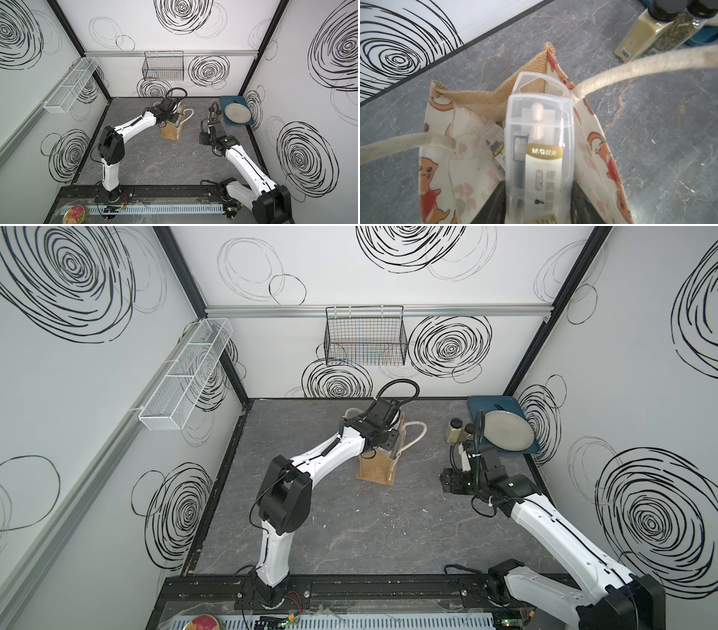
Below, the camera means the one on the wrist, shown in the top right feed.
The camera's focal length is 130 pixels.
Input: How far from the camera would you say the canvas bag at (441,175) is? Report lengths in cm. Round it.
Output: The camera is 12 centimeters from the canvas bag at (441,175).
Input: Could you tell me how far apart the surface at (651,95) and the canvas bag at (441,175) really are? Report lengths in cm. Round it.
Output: Straight line: 36 centimeters.
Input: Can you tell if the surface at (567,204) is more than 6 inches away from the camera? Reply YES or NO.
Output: NO
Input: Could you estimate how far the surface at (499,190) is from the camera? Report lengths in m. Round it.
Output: Close to 0.08 meters.
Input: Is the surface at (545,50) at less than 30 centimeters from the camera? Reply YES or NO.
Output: YES
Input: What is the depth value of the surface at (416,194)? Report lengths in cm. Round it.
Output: It's 24 centimeters away.
